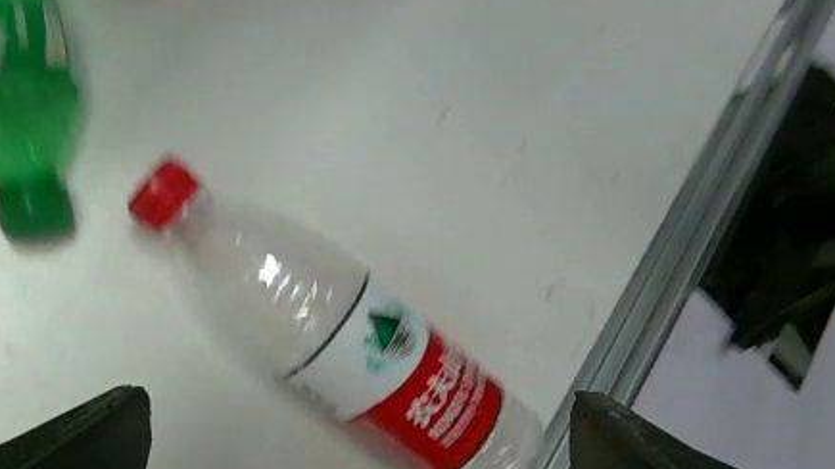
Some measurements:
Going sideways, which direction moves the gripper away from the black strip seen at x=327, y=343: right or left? right
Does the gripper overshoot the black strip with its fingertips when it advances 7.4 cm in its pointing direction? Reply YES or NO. NO
